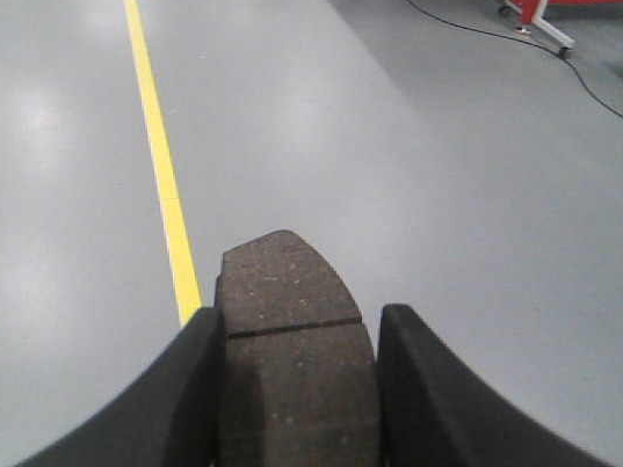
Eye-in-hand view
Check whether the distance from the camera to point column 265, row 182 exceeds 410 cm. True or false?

false

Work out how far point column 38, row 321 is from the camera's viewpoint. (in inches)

51.7 in

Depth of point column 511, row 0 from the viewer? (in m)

2.973 m

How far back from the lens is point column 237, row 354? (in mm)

122 mm

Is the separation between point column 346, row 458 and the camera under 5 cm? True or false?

false

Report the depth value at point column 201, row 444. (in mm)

102 mm

